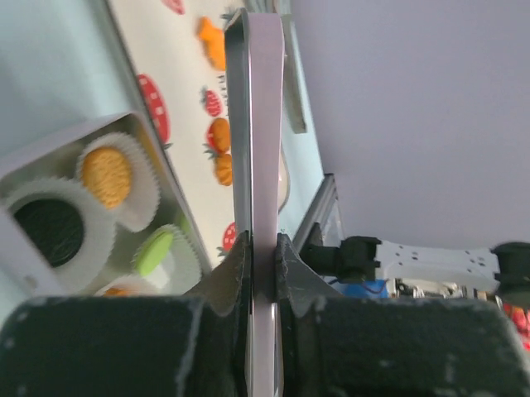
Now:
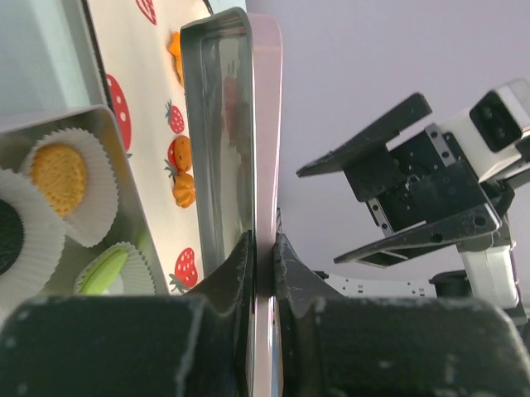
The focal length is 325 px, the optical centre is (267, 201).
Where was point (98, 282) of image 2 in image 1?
[150, 259]
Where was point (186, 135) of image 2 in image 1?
[224, 117]
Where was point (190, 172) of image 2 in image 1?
[229, 152]
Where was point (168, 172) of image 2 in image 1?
[208, 155]
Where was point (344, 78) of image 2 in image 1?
[395, 30]
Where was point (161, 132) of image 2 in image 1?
[198, 118]
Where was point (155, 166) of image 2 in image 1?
[193, 151]
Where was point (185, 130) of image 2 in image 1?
[223, 112]
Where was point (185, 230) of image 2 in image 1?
[229, 206]
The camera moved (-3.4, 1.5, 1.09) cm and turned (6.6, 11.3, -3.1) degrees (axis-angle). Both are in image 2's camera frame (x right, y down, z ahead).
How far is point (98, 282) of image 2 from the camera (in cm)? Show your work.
In image 1: (150, 259)
Lens distortion: small
Without the rotation = (150, 259) rotated by (-6.6, -11.3, 3.1) degrees = (62, 298)
Parallax in x = 62 − 98 = -36 px
Pixels from centre = 62 − 267 = -205 px
Depth = (focal length × move right − pixels from centre × move ahead) ÷ parallax = (325 × (-3.4) − (-205) × 1.09) ÷ (-36) = (-1105 − (-223.45)) ÷ (-36) = -881.55 ÷ (-36) = 24.5 cm
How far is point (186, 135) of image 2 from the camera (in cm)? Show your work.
In image 1: (224, 117)
Lens distortion: small
Without the rotation = (224, 117) rotated by (-6.6, -11.3, 3.1) degrees = (162, 149)
Parallax in x = 162 − 186 = -24 px
Pixels from centre = 162 − 267 = -105 px
Depth = (focal length × move right − pixels from centre × move ahead) ÷ parallax = (325 × (-3.4) − (-105) × 1.09) ÷ (-24) = (-1105 − (-114.45)) ÷ (-24) = -990.55 ÷ (-24) = 41.3 cm
